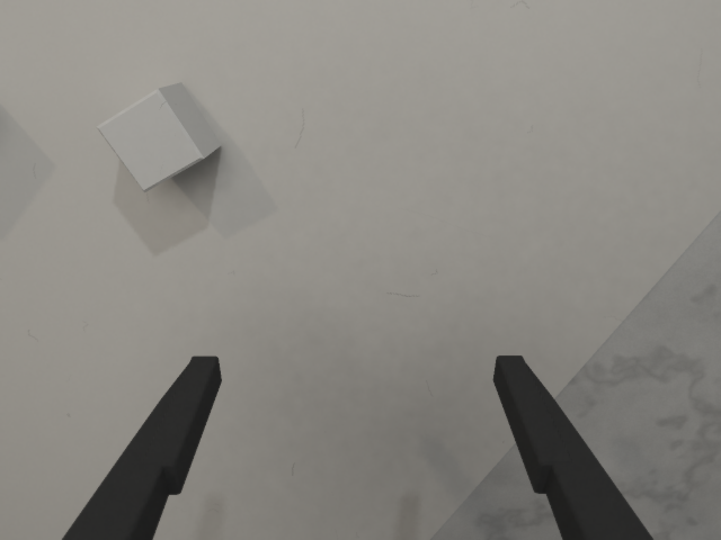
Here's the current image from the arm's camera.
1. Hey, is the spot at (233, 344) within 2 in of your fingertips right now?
No
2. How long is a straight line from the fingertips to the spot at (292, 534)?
190 mm
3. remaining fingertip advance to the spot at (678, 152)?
81 mm
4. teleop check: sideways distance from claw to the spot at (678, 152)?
Right: 123 mm
